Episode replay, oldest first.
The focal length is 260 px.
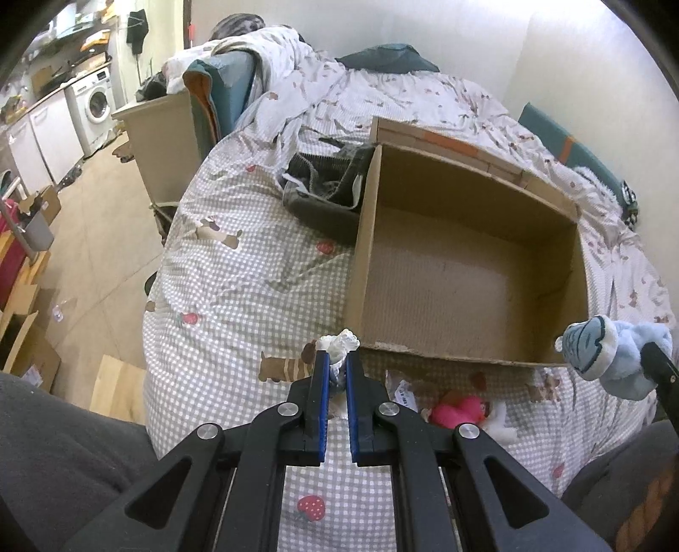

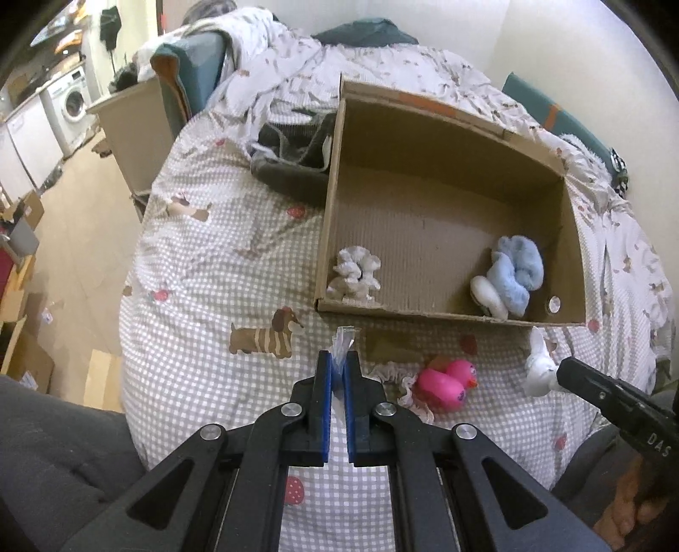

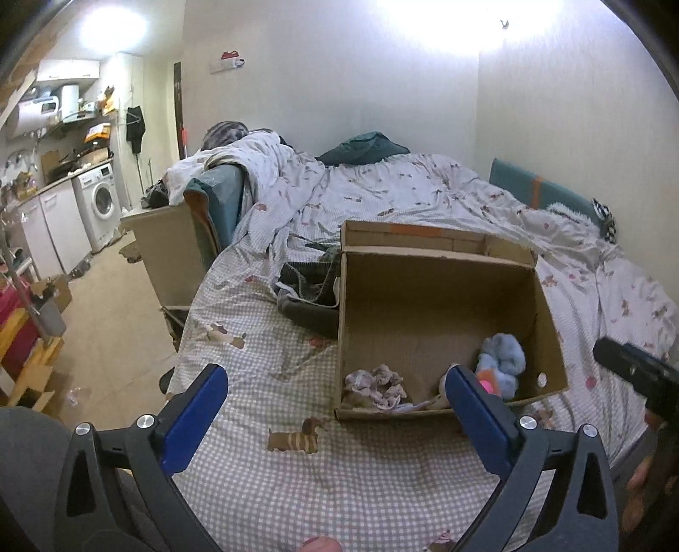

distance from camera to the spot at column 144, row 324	42in
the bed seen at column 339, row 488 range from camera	8in
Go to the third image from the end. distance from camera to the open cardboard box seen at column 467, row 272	12in
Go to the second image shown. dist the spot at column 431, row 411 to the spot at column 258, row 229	10in
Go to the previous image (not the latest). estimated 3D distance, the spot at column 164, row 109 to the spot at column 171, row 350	19in
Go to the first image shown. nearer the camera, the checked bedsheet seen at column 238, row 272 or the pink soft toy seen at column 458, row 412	the pink soft toy
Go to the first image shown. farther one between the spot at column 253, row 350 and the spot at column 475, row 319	the spot at column 475, row 319
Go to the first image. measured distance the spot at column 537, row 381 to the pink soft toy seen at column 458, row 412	7in
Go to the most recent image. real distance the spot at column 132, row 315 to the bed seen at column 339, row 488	57in
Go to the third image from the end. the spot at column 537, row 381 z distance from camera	10in
